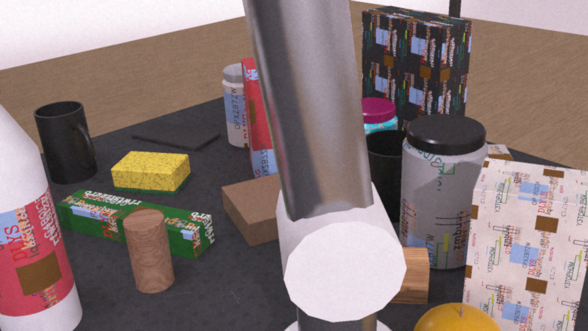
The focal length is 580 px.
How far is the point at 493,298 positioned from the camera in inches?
20.02

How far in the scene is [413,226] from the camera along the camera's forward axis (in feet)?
2.051

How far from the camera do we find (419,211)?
61.1 cm

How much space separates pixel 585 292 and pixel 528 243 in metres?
0.173

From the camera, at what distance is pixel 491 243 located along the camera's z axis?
486mm

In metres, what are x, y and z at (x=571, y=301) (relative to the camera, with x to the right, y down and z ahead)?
(0.229, 0.112, 0.479)

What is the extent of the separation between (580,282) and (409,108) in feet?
1.479

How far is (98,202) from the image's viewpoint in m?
0.738

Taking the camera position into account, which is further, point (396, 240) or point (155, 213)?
point (155, 213)

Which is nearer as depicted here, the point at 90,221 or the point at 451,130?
the point at 451,130

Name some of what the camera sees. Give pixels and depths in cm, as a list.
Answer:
- box (415,61): 83.8 cm
- sponge (151,173): 81.0 cm
- cylinder (149,250): 60.2 cm

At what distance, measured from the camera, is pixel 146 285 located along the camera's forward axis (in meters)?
0.621

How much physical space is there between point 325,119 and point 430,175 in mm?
255

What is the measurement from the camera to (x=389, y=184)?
697 mm

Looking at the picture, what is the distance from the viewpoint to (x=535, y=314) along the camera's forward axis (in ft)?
1.632

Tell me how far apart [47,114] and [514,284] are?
69.9 cm

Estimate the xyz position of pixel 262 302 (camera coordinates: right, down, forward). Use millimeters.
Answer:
(-33, 142, 604)

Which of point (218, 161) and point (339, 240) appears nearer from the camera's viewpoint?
point (339, 240)
